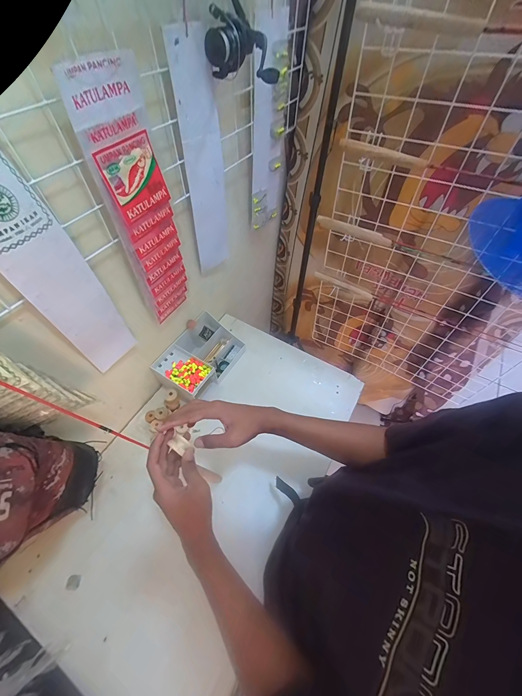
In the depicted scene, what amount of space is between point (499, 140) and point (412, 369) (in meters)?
0.67

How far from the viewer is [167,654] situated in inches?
19.93

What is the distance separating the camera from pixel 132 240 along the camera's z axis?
458mm

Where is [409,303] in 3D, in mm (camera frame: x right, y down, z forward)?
(459, -136, 844)

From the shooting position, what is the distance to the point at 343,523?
334mm

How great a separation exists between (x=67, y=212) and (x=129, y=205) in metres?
0.08

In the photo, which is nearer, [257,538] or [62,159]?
[62,159]

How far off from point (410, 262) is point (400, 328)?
22.8 cm

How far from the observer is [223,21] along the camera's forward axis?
41.5cm

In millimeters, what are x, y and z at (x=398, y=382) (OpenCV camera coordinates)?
(608, 155, 1209)

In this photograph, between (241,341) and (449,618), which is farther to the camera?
(241,341)

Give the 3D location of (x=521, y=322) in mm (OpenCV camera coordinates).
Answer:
(682, -67, 714)

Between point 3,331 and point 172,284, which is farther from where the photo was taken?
point 172,284

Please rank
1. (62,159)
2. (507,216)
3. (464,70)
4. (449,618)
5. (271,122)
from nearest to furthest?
(449,618)
(62,159)
(464,70)
(507,216)
(271,122)

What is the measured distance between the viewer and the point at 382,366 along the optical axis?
3.567 ft

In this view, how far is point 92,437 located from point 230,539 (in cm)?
38.0

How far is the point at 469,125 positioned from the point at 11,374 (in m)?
0.91

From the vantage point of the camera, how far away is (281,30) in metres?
0.53

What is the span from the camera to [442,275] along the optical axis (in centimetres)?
76.6

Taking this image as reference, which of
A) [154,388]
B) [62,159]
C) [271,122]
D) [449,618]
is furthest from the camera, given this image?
[154,388]

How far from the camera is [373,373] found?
1214mm

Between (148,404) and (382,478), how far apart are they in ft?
2.02

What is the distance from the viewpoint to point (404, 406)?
51.07 inches
